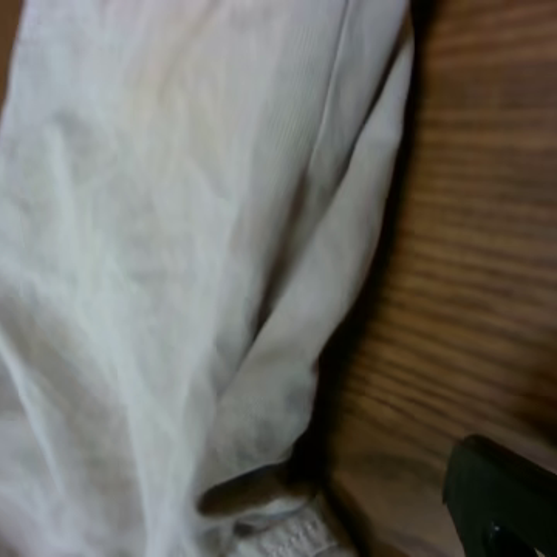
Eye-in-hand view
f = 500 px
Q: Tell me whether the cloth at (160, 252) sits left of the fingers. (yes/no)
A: yes
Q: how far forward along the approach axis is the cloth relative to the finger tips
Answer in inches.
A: 4.6 inches
